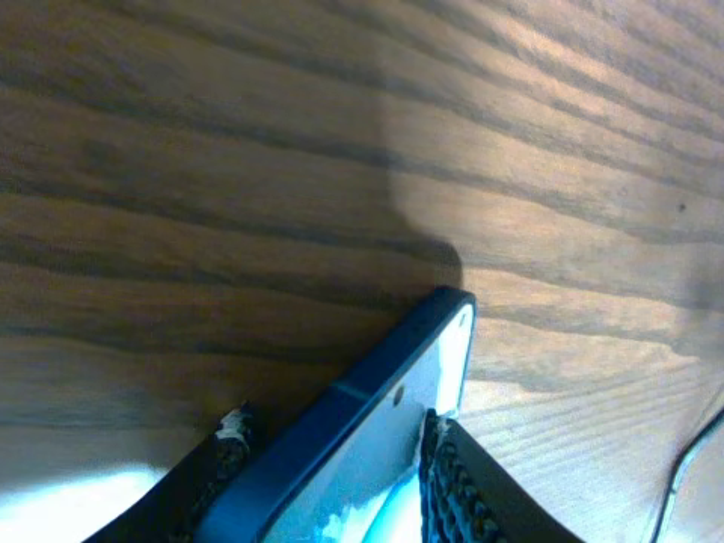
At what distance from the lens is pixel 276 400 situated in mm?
96

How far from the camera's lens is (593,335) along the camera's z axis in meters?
0.154

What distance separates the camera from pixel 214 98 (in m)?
0.068

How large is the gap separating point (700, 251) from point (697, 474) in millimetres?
178

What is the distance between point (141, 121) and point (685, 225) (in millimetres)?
162

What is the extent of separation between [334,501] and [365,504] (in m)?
0.013

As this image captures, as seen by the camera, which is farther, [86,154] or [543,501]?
[543,501]

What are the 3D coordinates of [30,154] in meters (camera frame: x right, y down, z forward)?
(-0.041, -0.015, 0.059)

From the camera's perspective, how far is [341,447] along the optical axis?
7.9 cm

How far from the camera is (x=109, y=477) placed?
0.083 m

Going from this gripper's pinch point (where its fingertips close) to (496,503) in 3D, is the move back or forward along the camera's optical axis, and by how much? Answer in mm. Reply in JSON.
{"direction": "back", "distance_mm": 29}

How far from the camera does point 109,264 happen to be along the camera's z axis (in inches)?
2.73

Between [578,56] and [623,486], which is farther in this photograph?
[623,486]

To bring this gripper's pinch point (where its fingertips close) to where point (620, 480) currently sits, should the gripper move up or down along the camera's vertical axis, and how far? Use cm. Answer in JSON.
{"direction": "down", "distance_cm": 5.8}

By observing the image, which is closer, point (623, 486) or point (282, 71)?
point (282, 71)

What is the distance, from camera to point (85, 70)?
0.193 ft

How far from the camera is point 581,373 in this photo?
16.0 cm

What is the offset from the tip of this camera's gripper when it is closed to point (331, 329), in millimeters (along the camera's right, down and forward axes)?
(-1, -22, 1)

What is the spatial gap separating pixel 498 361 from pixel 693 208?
0.083m

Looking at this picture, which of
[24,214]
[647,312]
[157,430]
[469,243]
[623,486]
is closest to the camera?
[24,214]

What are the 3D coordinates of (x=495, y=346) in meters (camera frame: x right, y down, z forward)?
(0.034, 0.019, 0.128)

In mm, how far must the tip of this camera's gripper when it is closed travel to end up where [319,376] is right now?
14

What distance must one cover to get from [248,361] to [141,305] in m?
0.023

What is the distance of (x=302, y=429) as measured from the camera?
0.080 meters

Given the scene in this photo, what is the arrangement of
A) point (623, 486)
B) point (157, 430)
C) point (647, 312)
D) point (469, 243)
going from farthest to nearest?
point (623, 486) → point (647, 312) → point (469, 243) → point (157, 430)

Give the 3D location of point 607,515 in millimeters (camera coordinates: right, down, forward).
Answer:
(113, 112, 228)

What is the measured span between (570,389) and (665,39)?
102 millimetres
